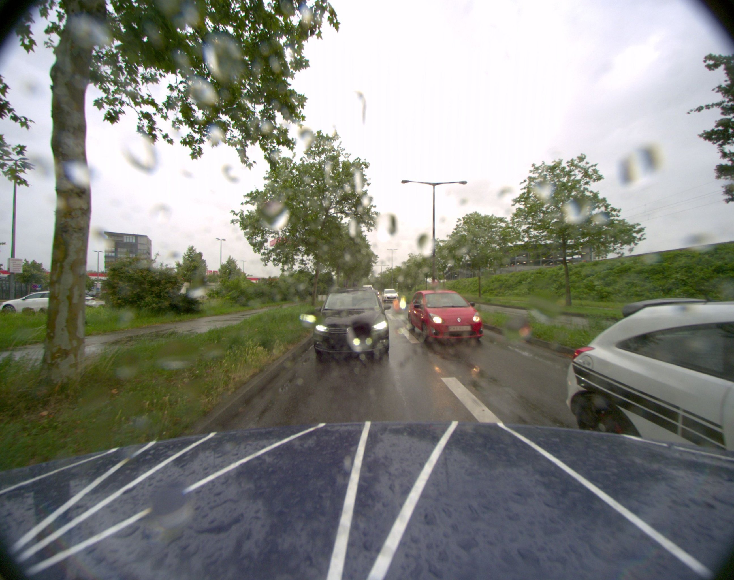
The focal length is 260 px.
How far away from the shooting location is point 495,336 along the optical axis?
28.5 feet

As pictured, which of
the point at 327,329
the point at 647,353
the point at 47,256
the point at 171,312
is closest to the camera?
the point at 647,353

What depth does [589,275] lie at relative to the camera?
112 ft

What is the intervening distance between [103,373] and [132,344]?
2.58 metres

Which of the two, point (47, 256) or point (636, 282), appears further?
point (636, 282)

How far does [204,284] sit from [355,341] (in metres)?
30.8

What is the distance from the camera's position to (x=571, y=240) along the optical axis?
18.4 meters

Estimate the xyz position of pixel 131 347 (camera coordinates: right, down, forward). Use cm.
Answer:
(-520, 120, 566)

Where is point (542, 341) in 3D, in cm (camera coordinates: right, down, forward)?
(456, 126, 674)

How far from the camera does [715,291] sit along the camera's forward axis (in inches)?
786

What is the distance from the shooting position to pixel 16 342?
7.44 meters

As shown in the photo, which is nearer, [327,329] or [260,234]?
[327,329]

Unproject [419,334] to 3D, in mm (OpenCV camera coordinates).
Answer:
(1595, 1309, 8108)

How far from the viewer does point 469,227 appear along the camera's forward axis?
31.9m

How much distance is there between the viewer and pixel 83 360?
3.40 metres

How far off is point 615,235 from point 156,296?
2675 centimetres

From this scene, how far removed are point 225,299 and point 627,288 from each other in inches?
1498

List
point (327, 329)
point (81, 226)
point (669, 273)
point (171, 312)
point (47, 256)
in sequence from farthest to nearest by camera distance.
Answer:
point (669, 273) > point (171, 312) > point (327, 329) > point (81, 226) > point (47, 256)

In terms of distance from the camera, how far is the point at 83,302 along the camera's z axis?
53.2ft

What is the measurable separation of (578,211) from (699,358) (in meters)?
18.8

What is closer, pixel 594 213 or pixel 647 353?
pixel 647 353

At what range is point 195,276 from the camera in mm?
28001

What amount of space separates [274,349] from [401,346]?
3492mm
